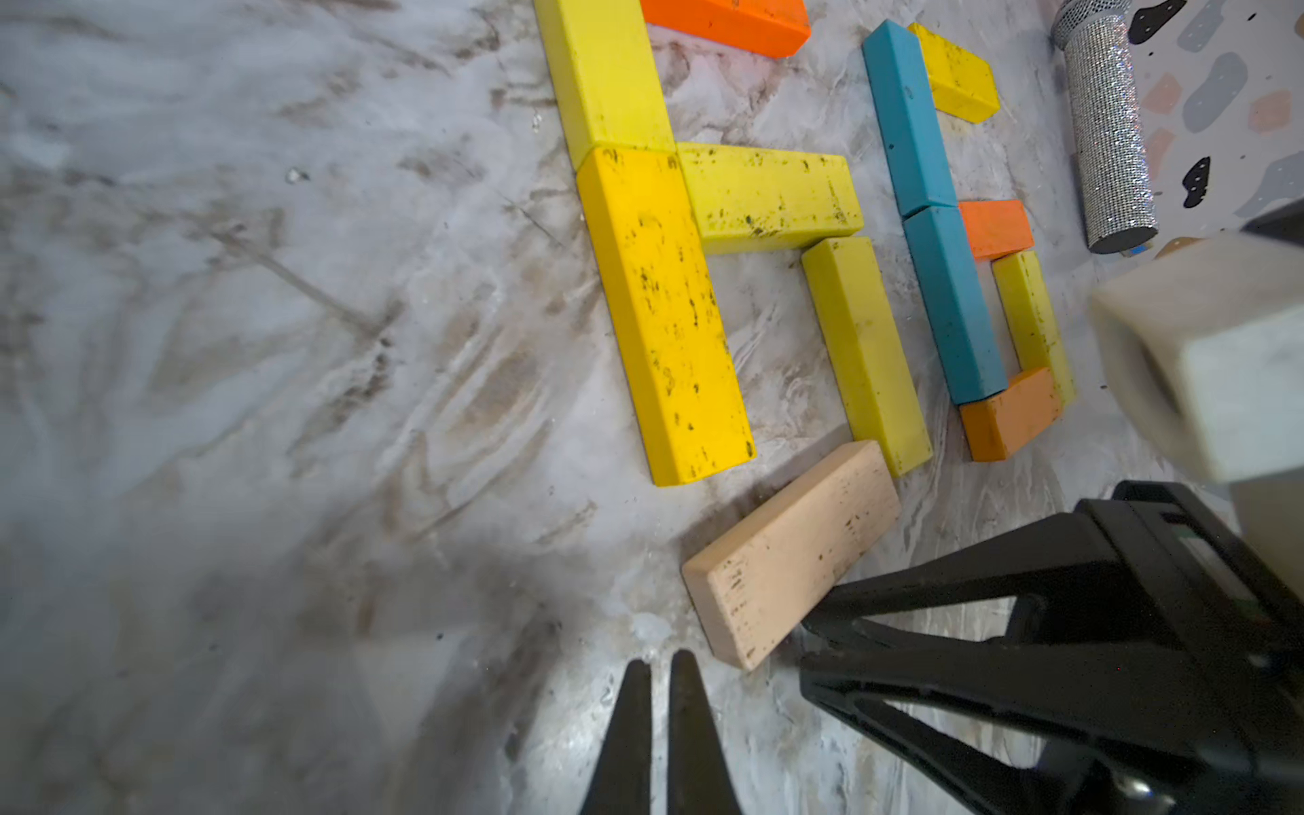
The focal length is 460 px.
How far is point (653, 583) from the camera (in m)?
0.127
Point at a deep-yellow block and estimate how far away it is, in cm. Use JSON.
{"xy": [880, 400], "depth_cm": 17.3}
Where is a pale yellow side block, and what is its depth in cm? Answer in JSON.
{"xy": [771, 199], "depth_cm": 15.6}
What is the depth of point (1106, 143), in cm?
37.4
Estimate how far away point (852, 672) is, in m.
0.119
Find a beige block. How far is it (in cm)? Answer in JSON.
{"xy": [758, 578], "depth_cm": 12.9}
